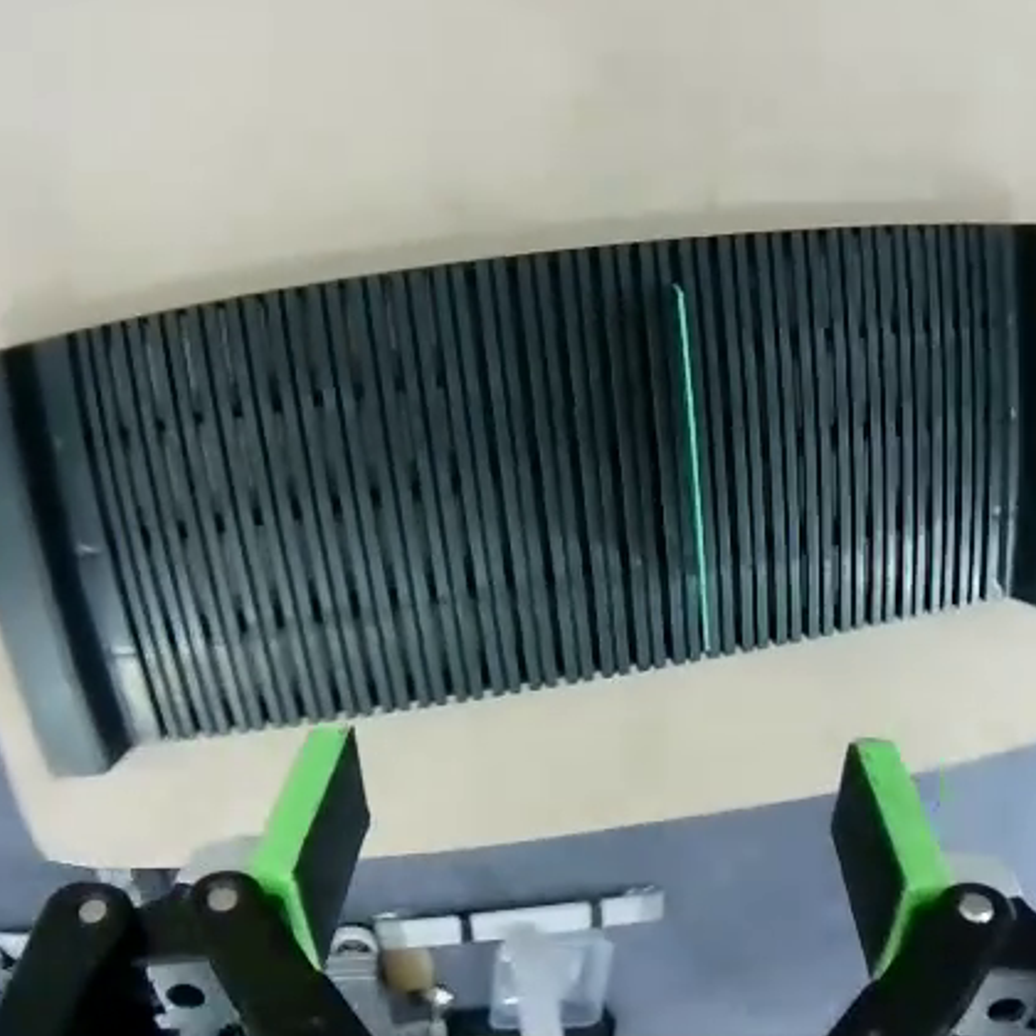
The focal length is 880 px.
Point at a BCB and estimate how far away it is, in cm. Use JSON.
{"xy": [696, 474], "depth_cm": 35.2}
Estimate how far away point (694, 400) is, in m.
0.348
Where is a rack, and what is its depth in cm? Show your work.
Position in the image: (415, 514)
Opposite edges: (508, 258), (583, 678)
Size in the image = √((583 − 508)² + (678 − 258)²) = 427 px
Real size ≈ 17.5 cm
Depth = focal length × real size ÷ size in the image = 880 × 17.5 ÷ 427 = 36.1 cm
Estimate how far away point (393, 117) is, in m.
0.319
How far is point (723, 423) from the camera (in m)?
0.356
